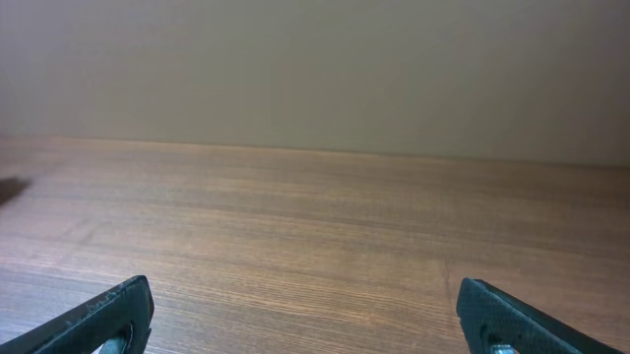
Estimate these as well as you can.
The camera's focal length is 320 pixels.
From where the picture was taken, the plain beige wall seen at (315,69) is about 55.6 cm away.
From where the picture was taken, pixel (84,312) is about 6.9 cm away.
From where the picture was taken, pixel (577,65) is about 48.3 cm away.
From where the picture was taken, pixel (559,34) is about 46.8 cm away.
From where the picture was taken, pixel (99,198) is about 49.5 cm away.
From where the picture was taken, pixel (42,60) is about 64.3 cm away.
